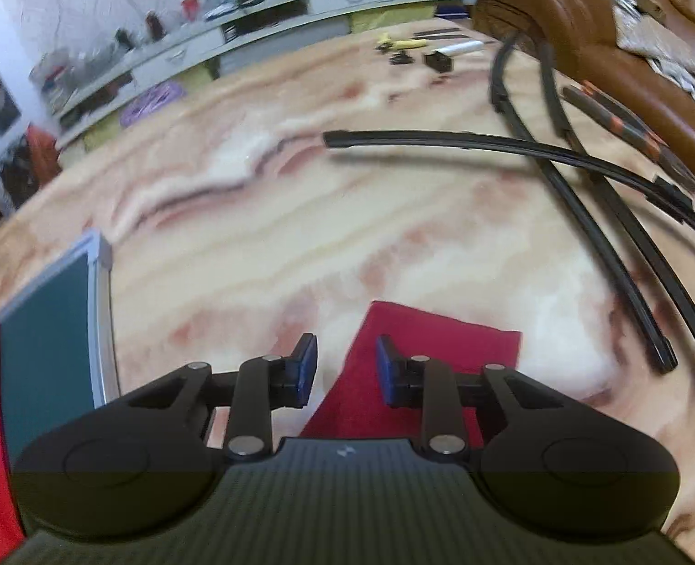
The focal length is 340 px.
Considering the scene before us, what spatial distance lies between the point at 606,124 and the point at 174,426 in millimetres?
419

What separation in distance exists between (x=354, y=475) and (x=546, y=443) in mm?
38

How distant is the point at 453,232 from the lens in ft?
0.67

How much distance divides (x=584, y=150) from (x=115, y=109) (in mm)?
1843

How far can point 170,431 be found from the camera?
0.06 metres

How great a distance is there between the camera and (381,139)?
251 millimetres

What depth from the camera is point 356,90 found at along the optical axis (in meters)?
0.33

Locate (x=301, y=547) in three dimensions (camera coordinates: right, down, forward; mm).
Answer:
(-6, 37, 37)

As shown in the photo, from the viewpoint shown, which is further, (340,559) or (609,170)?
(609,170)

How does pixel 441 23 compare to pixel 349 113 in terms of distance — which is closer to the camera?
pixel 349 113

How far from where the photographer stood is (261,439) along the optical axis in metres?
0.06

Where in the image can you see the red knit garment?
(441, 347)

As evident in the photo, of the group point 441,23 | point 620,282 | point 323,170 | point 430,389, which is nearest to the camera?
point 430,389

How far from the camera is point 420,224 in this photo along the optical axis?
21.1 cm

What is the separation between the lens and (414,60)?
367mm

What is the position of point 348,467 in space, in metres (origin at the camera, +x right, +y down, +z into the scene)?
(0.000, 0.032, 0.054)

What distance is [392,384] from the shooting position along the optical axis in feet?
0.32

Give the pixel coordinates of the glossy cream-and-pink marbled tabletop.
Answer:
(299, 242)

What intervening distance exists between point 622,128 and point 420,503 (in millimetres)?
393
